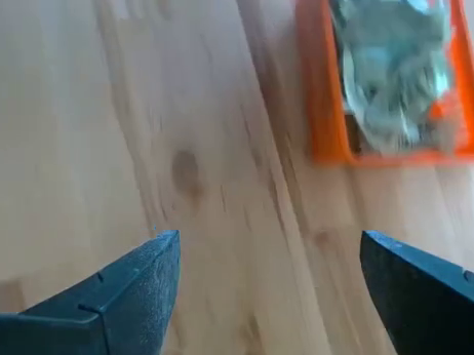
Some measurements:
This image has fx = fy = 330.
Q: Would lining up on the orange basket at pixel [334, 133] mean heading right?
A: yes
